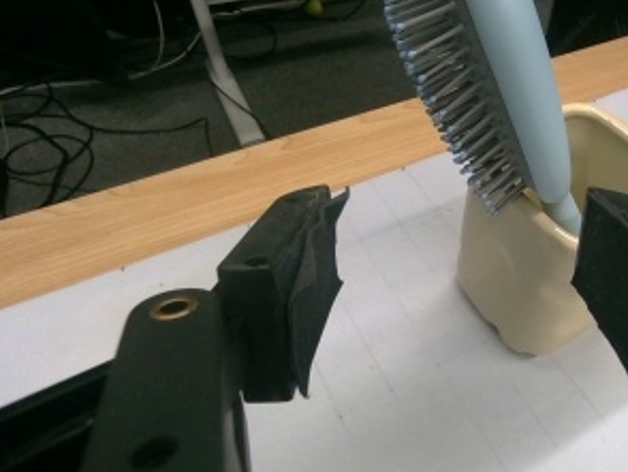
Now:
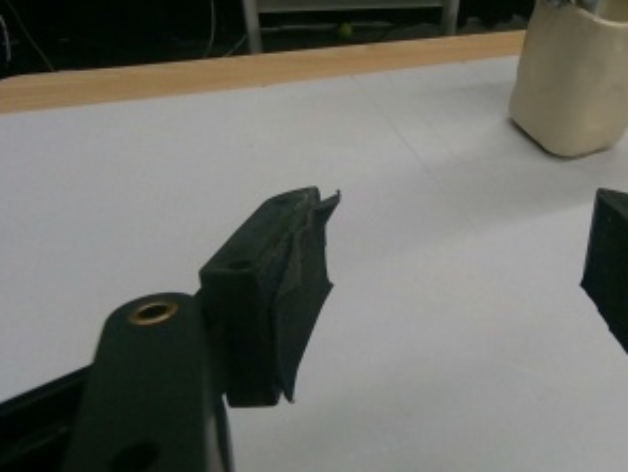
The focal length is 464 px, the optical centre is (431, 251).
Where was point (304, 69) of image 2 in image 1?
[194, 198]
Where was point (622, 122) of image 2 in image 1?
hidden
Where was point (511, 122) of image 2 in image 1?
[461, 290]
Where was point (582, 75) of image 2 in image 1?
[546, 292]
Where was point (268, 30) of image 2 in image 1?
[226, 16]
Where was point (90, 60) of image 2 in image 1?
[33, 76]
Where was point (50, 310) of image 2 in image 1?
out of view
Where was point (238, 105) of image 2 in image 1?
[79, 315]
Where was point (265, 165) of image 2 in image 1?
hidden
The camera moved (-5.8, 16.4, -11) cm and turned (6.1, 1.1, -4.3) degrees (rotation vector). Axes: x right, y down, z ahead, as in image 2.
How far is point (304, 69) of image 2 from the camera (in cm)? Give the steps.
Match in image 1: (194, 198)
Lens distortion: small
Corrected for the turn = (194, 198) rotated by (-6.1, -1.1, 4.3) degrees = (188, 229)
Shift in y = 229 - 69 = 160 px
Pixels from centre = 229 - 251 = -22 px
Depth = (focal length · move down - pixels from centre · move ahead) / shift = (464 · 16.4 - (-22) · (-11)) / 160 = (7609.6 - 242) / 160 = 7367.6 / 160 = 46.0 cm
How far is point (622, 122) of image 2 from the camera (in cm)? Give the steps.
Match in image 1: hidden, so can't triangulate
Depth by eye ≈ 36.3 cm
